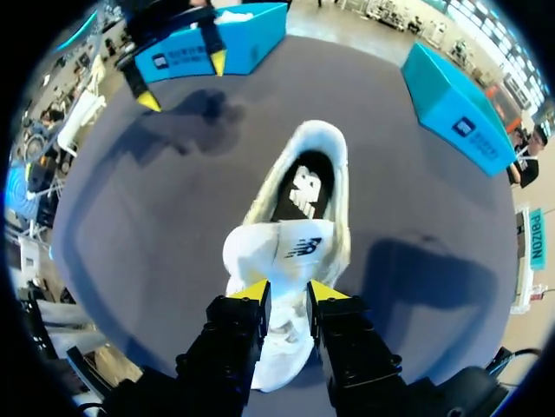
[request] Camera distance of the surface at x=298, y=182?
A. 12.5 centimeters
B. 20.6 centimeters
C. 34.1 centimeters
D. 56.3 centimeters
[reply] B.
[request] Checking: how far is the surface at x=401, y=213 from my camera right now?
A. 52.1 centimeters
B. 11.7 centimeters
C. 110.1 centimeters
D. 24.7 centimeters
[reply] D.
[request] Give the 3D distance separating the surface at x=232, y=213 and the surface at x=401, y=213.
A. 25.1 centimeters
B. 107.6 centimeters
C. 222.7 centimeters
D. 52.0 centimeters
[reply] A.
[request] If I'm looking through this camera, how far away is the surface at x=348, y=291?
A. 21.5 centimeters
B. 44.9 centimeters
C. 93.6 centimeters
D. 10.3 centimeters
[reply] A.
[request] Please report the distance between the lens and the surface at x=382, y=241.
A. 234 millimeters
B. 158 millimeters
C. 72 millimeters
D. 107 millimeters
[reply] A.
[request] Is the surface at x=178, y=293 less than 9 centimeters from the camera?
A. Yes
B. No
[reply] B.
